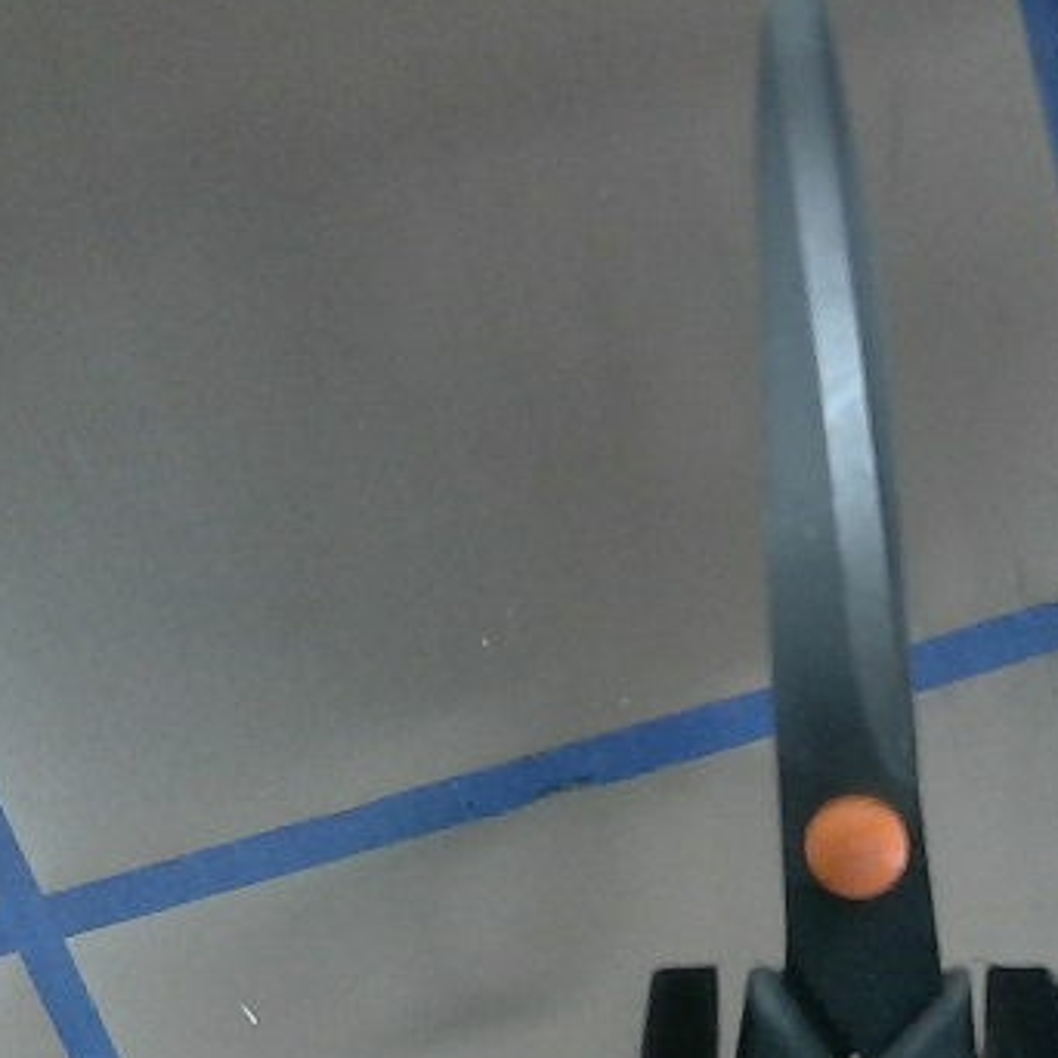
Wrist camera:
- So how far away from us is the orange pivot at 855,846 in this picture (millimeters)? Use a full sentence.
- From the viewpoint of this photo, the orange pivot at 855,846 is 141 mm away.
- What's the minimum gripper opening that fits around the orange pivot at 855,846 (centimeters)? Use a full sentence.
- Width-wise, the orange pivot at 855,846 comes in at 1.1 cm.
